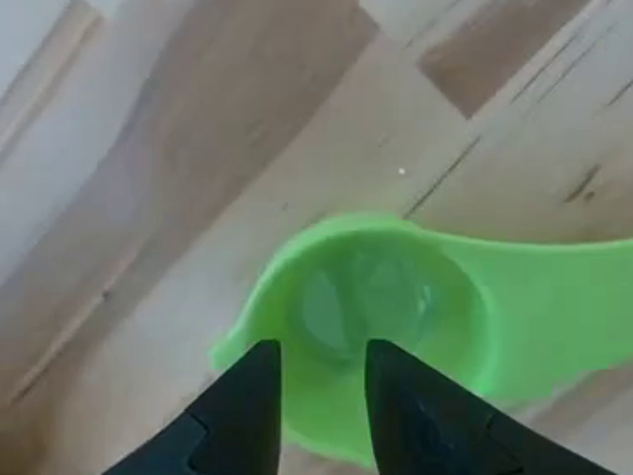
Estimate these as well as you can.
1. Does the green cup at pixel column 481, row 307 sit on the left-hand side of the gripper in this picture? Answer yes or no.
No
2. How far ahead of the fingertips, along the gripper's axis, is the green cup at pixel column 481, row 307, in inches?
1.4 in
